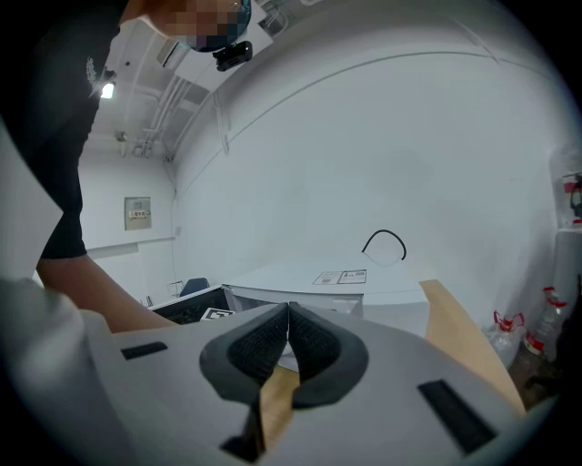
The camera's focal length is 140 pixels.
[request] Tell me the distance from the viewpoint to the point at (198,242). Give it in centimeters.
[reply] 149.6 centimeters or so.
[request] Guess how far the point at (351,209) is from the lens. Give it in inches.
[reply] About 25.9 inches from the camera.
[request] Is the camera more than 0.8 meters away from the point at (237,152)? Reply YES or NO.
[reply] YES.
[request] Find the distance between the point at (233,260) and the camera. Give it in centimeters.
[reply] It's roughly 116.3 centimeters from the lens.
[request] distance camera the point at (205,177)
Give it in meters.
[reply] The depth is 1.325 meters.
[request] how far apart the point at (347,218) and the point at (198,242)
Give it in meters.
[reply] 1.653 meters or so.
